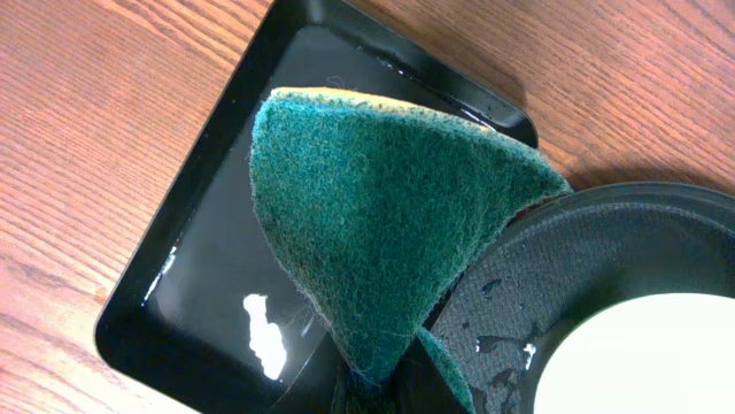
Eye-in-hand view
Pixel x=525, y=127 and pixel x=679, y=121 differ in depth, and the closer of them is pixel x=525, y=127.
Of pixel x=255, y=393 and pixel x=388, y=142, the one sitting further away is pixel x=255, y=393.
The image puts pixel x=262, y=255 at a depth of 11 inches.
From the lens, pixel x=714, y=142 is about 11 inches away.
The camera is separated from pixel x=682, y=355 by 11 inches.
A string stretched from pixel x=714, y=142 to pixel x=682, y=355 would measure 7 inches.
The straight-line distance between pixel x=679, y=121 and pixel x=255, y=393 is 15 inches.
